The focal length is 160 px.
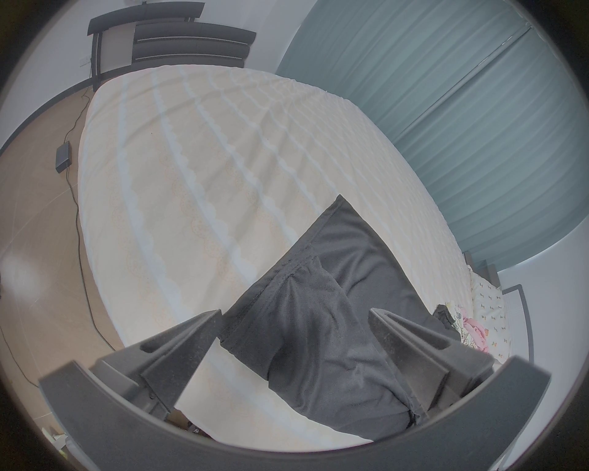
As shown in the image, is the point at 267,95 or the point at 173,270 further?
the point at 267,95

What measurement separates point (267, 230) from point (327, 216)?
0.346ft

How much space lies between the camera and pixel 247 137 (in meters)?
0.249

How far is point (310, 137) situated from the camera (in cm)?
35.0

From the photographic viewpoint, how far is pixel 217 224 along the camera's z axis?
0.558 ft

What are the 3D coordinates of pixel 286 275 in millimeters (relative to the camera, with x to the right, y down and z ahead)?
(-8, 45, 176)

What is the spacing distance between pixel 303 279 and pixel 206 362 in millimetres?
132

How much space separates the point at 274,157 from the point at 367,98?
61.42 inches

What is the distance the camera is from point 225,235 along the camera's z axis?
0.169 m

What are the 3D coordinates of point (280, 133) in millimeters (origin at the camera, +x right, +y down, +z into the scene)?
(-28, -212, 298)

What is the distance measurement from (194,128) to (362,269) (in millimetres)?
357

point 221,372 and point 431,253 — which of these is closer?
point 221,372

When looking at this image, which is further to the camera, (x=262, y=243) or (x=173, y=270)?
(x=262, y=243)

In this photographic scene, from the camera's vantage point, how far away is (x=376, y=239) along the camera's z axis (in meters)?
0.280

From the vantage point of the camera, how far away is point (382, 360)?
0.185m

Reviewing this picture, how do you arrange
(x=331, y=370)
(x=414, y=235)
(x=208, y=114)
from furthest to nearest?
(x=414, y=235) > (x=208, y=114) > (x=331, y=370)

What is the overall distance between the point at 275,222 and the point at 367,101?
1.658 m

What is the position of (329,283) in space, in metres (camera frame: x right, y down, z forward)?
(0.045, 0.061, 0.195)

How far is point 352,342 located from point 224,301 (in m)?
0.167

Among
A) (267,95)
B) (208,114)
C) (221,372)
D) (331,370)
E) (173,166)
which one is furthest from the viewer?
(267,95)

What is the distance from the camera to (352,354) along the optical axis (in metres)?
0.169

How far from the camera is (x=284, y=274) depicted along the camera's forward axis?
0.175 meters

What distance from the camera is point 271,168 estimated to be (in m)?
0.244
